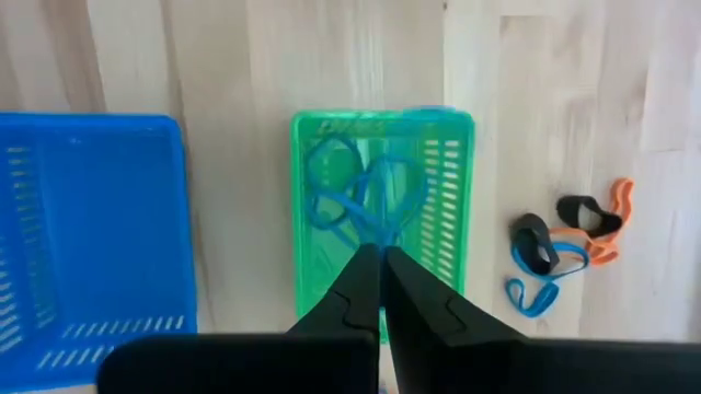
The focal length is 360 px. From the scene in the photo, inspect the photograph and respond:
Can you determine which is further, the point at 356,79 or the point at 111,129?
the point at 356,79

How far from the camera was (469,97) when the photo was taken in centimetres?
27.6

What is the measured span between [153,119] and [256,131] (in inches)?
2.98

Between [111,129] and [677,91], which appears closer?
[111,129]

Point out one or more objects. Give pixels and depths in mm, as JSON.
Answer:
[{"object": "green basket", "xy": [451, 187], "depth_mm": 241}]

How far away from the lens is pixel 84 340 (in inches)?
9.07

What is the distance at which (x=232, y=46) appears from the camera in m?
0.237

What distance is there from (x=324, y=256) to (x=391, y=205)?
0.214 feet

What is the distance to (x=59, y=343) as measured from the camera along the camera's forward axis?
0.227 m

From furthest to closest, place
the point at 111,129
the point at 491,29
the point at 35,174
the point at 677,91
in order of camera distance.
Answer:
the point at 677,91
the point at 491,29
the point at 35,174
the point at 111,129

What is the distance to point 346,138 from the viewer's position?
25.9cm

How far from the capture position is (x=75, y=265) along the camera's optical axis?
0.241m

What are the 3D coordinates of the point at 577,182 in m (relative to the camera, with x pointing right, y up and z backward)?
(0.197, 0.013, -0.310)

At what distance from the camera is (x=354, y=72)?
25.6cm

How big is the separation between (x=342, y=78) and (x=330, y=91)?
13 millimetres

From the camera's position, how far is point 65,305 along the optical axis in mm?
243

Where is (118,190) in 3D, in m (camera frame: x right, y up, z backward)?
(-0.158, 0.004, -0.238)

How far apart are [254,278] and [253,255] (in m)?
0.018
